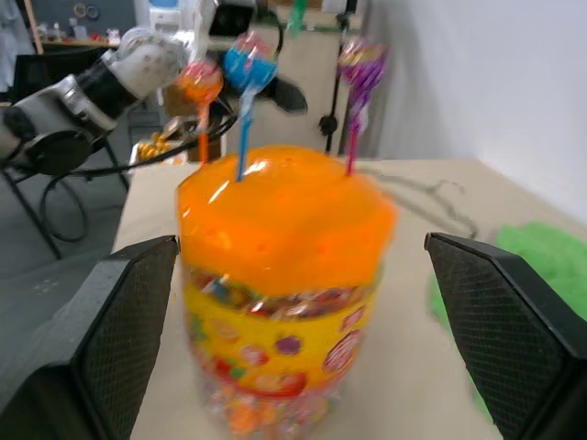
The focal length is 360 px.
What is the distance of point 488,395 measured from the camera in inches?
2.88

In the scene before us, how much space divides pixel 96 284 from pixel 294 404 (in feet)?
0.756

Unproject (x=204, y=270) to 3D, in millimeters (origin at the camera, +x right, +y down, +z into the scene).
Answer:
(-47, 30, 207)

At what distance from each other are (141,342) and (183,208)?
14.6cm

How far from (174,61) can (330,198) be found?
0.259 meters

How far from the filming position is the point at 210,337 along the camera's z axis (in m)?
0.231

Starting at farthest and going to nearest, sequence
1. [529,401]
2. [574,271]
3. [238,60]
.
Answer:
[574,271] → [238,60] → [529,401]

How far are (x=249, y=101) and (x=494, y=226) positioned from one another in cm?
56.5

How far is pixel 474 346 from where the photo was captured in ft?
0.256

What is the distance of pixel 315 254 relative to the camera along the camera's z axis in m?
0.188

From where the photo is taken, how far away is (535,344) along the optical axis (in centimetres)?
6.1

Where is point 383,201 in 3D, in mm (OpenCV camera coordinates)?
(64, -12, 234)

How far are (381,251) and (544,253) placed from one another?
1.428 feet

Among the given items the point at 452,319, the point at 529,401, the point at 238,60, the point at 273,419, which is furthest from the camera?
the point at 273,419

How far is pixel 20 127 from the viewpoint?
1.083ft

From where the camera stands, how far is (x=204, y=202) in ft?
0.686

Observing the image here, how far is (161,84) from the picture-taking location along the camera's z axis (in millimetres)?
380

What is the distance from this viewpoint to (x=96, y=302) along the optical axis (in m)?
0.063

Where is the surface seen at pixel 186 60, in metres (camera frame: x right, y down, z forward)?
(-0.101, -0.164, 0.367)

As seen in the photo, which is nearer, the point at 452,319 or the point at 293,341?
the point at 452,319

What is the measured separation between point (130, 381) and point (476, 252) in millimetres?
77

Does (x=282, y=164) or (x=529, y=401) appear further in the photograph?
(x=282, y=164)

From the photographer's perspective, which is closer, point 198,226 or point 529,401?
point 529,401
